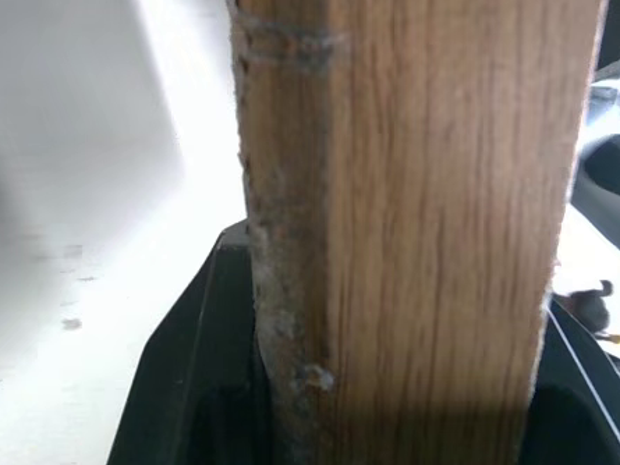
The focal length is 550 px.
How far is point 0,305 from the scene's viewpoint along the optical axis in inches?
4.71

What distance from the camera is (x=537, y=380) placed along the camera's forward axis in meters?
0.06

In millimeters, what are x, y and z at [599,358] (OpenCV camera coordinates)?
(35, 15, 67)

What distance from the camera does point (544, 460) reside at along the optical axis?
65mm

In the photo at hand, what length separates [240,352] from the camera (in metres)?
0.06

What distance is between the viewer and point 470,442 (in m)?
0.06

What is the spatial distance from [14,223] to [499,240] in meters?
0.11

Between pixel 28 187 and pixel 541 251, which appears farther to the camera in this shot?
pixel 28 187

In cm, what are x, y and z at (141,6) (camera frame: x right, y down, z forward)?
(-5.2, -7.0, 16.5)

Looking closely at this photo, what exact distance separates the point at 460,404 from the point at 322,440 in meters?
0.01

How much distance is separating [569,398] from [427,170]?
1.27 inches

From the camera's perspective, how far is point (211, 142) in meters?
0.20

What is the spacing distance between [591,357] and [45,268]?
0.381 ft

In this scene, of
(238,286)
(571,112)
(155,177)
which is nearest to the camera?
(571,112)

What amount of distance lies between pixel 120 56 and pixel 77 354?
8.4 centimetres

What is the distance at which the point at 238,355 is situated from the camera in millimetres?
63

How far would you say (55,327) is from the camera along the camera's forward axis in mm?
132

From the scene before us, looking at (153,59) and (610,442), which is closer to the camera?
(610,442)

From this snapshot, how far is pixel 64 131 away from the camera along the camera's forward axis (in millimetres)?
137

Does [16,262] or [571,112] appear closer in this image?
[571,112]

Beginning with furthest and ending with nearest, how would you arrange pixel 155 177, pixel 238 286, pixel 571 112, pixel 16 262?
1. pixel 155 177
2. pixel 16 262
3. pixel 238 286
4. pixel 571 112

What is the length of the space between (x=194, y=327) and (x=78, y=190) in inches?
3.48

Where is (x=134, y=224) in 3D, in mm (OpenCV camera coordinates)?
(-51, -2, 159)
